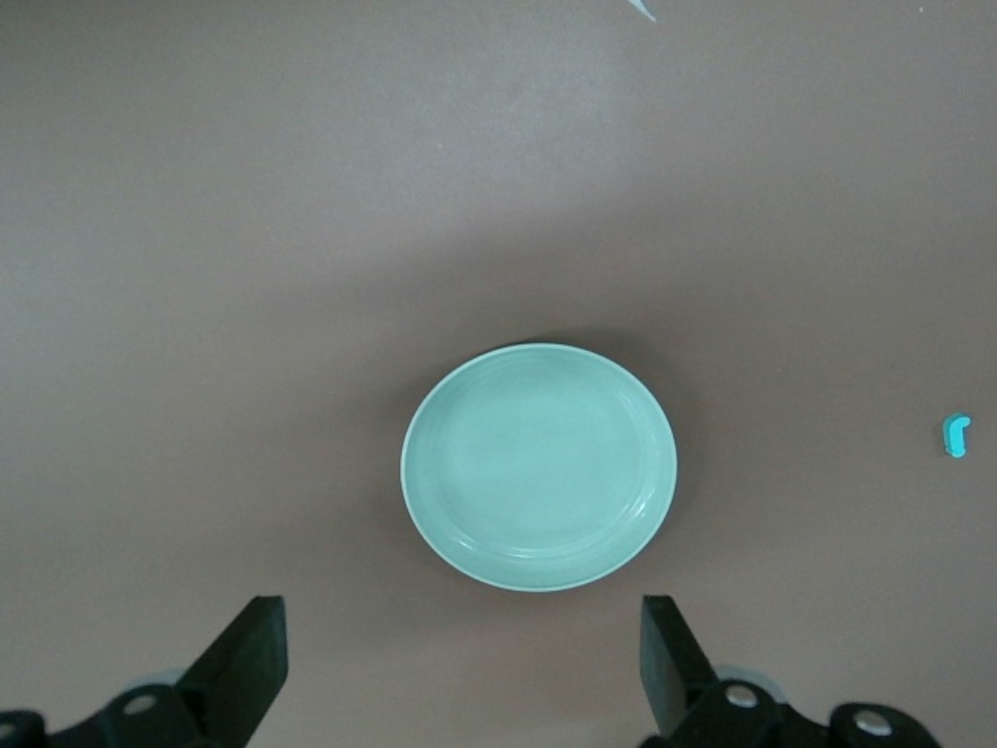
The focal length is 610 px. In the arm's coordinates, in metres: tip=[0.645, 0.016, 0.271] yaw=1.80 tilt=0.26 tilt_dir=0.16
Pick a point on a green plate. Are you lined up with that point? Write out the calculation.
Green plate: at (541, 466)
Going straight down, the gripper lands at: (494, 332)
Error right in the image ≈ 0.033 m
Error up in the image ≈ -0.102 m
Image right, in the arm's axes = (cos(yaw), sin(yaw)) = (cos(1.80), sin(1.80)) = (-0.227, 0.974)
Image up, in the arm's axes = (-sin(yaw), cos(yaw)) = (-0.974, -0.227)
Move = error right · image right + error up · image up = 0.033 · (-0.227, 0.974) + (-0.102) · (-0.974, -0.227) = (0.092, 0.055) m
New position = tip + move = (0.645, 0.016) + (0.092, 0.055) = (0.737, 0.071) m
Distance to move = √(0.092² + 0.055²) = 0.107 m
Lined up (within 0.02 m)? 0.107 ≥ 0.02, so no
